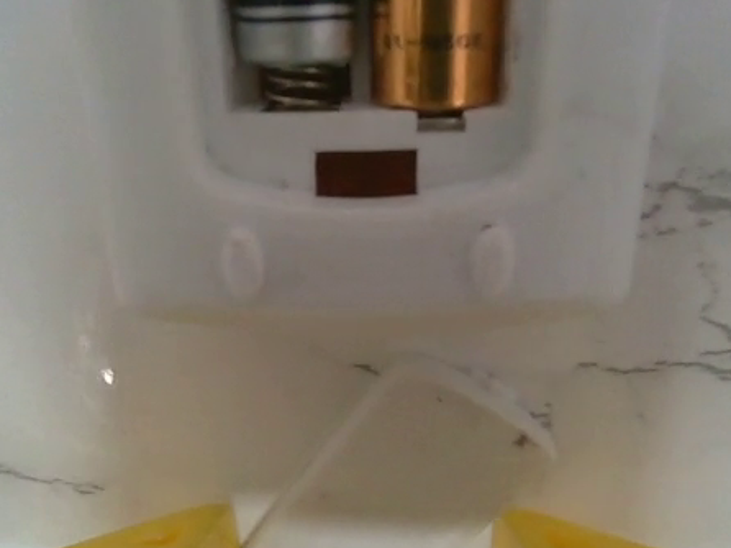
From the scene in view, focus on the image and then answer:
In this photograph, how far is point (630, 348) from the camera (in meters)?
0.079

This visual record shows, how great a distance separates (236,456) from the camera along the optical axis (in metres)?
0.086

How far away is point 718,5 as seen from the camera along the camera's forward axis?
64 millimetres

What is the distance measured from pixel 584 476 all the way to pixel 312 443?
37mm

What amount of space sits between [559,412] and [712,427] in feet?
0.066

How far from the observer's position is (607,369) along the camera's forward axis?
80 millimetres

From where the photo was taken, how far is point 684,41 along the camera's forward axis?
6.6 cm

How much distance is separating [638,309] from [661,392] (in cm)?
1.3

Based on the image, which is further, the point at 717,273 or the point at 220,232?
the point at 717,273

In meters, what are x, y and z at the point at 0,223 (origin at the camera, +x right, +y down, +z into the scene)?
(-0.042, -0.006, 0.074)

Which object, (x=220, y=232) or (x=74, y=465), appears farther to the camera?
(x=74, y=465)

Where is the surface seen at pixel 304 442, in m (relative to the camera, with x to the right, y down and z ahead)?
(-0.008, 0.022, 0.085)

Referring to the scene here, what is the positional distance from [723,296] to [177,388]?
68 millimetres

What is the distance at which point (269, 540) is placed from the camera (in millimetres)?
92

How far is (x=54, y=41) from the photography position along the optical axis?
0.066 metres

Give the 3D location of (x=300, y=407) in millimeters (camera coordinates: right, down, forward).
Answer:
(-8, 17, 83)

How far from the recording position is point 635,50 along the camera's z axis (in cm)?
4.8

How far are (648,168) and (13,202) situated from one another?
7.1 cm

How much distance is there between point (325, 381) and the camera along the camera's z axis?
0.081 meters
